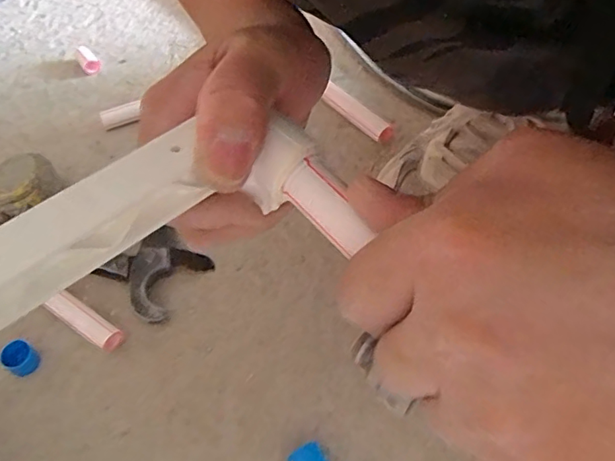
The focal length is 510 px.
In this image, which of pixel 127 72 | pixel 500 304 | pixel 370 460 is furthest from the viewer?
pixel 127 72

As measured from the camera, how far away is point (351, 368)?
39.4 centimetres

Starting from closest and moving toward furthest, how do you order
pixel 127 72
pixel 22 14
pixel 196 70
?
1. pixel 196 70
2. pixel 127 72
3. pixel 22 14

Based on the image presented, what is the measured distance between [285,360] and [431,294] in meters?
0.27

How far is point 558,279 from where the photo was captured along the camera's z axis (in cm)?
13.6

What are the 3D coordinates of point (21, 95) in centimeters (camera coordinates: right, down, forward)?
(-34.8, -16.4, 58.6)

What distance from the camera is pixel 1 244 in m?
0.16

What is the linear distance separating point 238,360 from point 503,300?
0.29 meters

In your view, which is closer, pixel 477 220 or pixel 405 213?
pixel 477 220

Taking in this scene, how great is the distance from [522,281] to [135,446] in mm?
317

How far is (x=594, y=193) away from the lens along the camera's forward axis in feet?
0.47

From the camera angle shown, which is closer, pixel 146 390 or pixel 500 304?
pixel 500 304

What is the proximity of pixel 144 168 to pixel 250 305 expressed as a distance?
0.831ft

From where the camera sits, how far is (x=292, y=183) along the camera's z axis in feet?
0.66

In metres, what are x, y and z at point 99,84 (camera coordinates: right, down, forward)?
(-0.253, -0.178, 0.596)

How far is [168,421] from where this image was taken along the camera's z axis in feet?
1.22

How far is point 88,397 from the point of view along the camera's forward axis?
37.4 cm

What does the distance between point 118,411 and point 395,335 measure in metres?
0.28

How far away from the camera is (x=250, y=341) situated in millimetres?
408

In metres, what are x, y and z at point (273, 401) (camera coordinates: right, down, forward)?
(-0.026, 0.124, 0.379)

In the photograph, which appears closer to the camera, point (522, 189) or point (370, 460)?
point (522, 189)

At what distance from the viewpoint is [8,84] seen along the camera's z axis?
0.60 m

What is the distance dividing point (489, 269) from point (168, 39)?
61.4 cm
